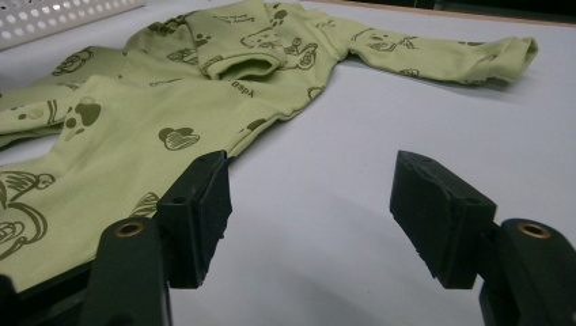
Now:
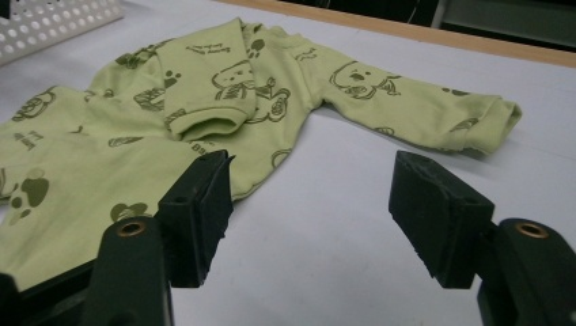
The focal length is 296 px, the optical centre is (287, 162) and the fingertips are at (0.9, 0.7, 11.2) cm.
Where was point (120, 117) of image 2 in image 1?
[157, 66]
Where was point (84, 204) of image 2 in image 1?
[134, 127]
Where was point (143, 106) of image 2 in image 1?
[177, 61]
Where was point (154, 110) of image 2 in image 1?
[188, 64]
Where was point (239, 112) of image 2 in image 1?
[273, 57]
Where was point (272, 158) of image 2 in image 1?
[308, 91]
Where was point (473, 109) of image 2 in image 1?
[491, 51]
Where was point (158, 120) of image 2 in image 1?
[194, 69]
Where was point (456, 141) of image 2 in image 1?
[480, 71]
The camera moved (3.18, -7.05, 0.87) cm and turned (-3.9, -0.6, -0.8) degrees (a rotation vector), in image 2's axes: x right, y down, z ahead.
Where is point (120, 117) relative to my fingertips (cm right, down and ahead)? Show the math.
In image 1: (157, 66)
Lens distortion: small
Corrected for the turn = (157, 66) rotated by (3.9, 0.6, 0.8) degrees = (159, 42)
Parallax in y = 42 - 117 = -75 px
Pixels from centre = 42 - 162 = -120 px
Depth = (focal length × move down - pixels from centre × move ahead) / parallax = (296 × (-7.05) - (-120) × 0.87) / (-75) = (-2086.8 - (-104.4)) / (-75) = -1982.4 / (-75) = 26.4 cm
Right of the camera ≈ -15.0 cm
Down from the camera ≈ -4.1 cm
Offset = (right, down, depth) - fingertips = (-15.0, -4.1, 26.4) - (0.9, 0.7, 11.2) = (-15.9, -4.8, 15.2) cm
Is that point where the fingertips would close? no
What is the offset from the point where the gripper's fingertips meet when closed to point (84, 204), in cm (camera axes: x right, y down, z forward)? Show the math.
In image 1: (134, 127)
Lens distortion: small
Corrected for the turn = (134, 127) rotated by (3.9, 0.6, 0.8) degrees = (137, 104)
Parallax in y = 104 - 204 = -100 px
Pixels from centre = 104 - 162 = -58 px
Depth = (focal length × move down - pixels from centre × move ahead) / parallax = (296 × (-7.05) - (-58) × 0.87) / (-100) = (-2086.8 - (-50.46)) / (-100) = -2036.34 / (-100) = 20.4 cm
Right of the camera = (x - centre x) × depth / focal length = (84 - 287) × 20.4 / 296 = -14.0 cm
Down from the camera = (y - centre y) × depth / focal length = (204 - 162) × 20.4 / 296 = 2.9 cm
Offset = (right, down, depth) - fingertips = (-14.0, 2.9, 20.4) - (0.9, 0.7, 11.2) = (-14.9, 2.2, 9.2) cm
Is that point where the fingertips would close? no
